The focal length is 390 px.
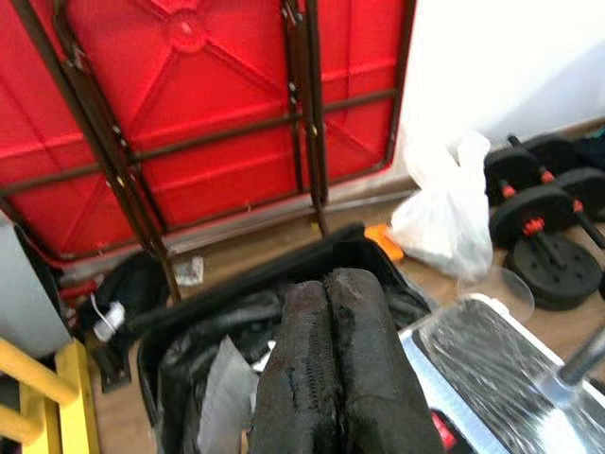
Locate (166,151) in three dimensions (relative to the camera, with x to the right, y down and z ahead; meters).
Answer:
(-0.278, -0.144, 0.770)

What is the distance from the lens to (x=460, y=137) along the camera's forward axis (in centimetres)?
116.5

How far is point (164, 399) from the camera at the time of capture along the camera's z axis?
591mm

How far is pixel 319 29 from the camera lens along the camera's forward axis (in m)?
0.66

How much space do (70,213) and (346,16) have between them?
2.232 ft

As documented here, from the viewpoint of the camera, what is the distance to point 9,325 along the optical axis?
27.00 inches

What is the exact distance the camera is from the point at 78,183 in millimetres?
756

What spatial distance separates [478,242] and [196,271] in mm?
752

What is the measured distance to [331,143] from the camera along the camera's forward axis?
913mm

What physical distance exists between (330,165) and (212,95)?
0.34 meters

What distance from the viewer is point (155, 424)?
0.57 metres

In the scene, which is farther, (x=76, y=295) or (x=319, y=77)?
(x=76, y=295)

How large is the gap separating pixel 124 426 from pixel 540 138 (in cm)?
128.7

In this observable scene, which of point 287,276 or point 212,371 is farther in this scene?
point 287,276

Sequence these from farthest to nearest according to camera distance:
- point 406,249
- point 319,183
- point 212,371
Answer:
point 406,249
point 319,183
point 212,371

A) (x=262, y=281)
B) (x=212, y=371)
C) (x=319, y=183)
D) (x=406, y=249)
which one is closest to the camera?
(x=212, y=371)

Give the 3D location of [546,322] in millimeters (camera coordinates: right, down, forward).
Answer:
(587, 240, 926)

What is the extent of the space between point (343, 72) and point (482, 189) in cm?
43.7

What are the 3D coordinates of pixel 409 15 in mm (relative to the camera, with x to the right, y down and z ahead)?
(208, -413, 761)

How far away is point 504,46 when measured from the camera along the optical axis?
99.5 centimetres

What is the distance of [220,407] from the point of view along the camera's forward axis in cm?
59.4

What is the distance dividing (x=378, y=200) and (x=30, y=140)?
876 millimetres
